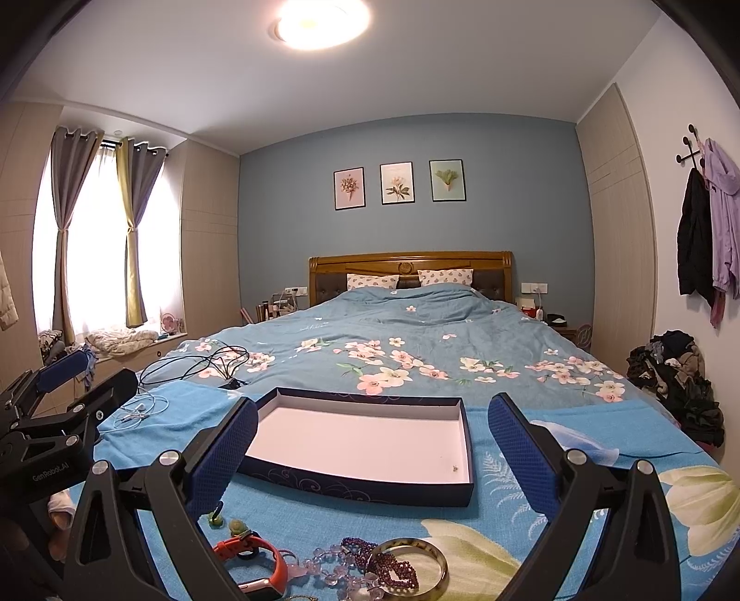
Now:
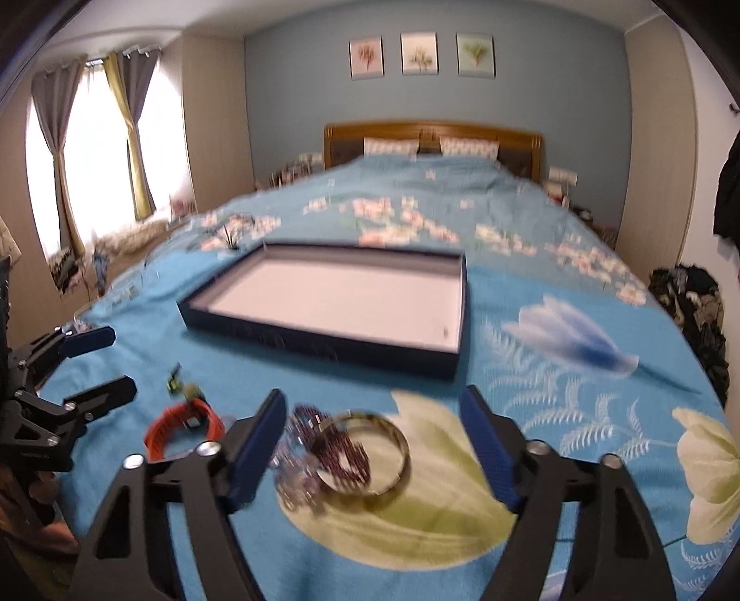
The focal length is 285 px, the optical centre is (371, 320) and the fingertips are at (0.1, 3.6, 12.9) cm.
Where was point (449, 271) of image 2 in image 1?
[449, 415]
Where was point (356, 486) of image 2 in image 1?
[408, 591]
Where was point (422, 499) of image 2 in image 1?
[461, 591]
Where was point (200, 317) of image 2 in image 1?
[232, 461]
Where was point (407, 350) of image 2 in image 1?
[427, 486]
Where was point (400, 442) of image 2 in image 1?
[437, 556]
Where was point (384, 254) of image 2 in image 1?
[388, 402]
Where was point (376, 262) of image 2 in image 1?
[382, 409]
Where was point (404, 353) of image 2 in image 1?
[425, 490]
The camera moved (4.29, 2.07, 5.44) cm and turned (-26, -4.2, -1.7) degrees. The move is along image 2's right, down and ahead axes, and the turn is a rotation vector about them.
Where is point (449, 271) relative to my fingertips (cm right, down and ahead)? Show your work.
Match in image 1: (449, 415)
Lens distortion: too large to triangulate
Depth ≈ 34.4 cm
Right of the camera ≈ 9.8 cm
Down from the camera ≈ -6.2 cm
Offset = (right, down, depth) - fingertips = (9.8, -6.2, 34.4) - (0.1, 3.6, 12.9) = (9.7, -9.8, 21.5) cm
If I closed now, would that point be between the fingertips? no
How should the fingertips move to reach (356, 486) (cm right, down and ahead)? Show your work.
Match in image 1: (408, 591)
Lens distortion: too large to triangulate
Depth ≈ 14.7 cm
Right of the camera ≈ -0.9 cm
Down from the camera ≈ 9.7 cm
Offset = (right, down, depth) - fingertips = (-0.9, 9.7, 14.7) - (0.1, 3.6, 12.9) = (-1.0, 6.1, 1.8) cm
If I closed now, would that point be between the fingertips? no
